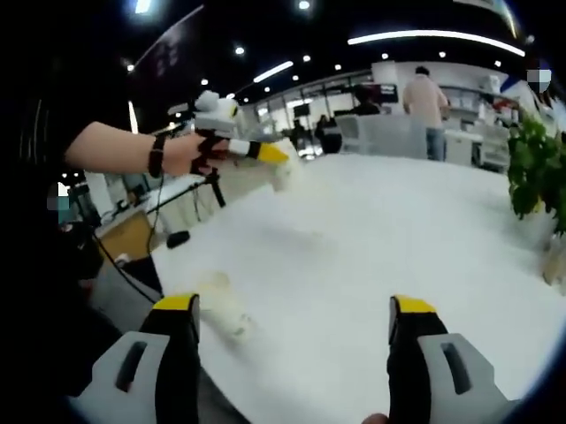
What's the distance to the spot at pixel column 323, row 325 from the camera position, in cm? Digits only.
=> 24.3
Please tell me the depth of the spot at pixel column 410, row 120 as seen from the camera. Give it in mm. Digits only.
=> 826
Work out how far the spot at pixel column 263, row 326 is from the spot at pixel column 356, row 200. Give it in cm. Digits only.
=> 45.8
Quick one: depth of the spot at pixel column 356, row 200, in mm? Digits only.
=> 571
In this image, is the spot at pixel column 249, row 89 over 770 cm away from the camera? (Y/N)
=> N
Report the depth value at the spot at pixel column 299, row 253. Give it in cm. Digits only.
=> 41.0
